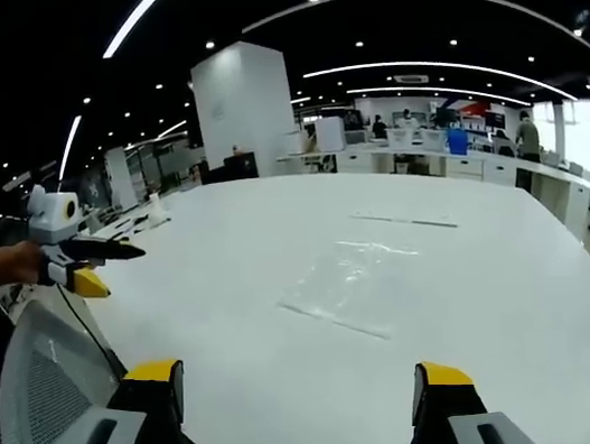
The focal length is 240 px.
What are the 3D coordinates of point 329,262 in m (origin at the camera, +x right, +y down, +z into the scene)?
(0.062, 0.073, 0.417)

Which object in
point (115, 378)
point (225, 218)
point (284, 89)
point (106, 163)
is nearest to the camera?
point (115, 378)

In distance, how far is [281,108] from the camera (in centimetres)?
287.9

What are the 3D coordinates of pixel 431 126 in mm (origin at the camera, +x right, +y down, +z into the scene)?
(3899, -2891, 5624)

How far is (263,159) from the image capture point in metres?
2.720

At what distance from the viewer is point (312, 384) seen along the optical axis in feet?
0.648

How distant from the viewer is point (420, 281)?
0.320 metres

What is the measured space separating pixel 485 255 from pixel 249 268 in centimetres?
46.8

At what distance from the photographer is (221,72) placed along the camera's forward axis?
2.498 metres

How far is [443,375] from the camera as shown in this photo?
69 millimetres

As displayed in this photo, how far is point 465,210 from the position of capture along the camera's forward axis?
563 millimetres

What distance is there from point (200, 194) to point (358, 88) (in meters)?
5.705

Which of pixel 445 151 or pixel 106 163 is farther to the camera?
pixel 106 163

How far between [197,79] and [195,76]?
7.3 centimetres

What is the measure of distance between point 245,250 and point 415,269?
0.352 metres

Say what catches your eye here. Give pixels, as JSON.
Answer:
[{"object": "mesh office chair", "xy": [48, 389]}]

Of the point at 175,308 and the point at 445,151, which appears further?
the point at 445,151

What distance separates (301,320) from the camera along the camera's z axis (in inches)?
11.48
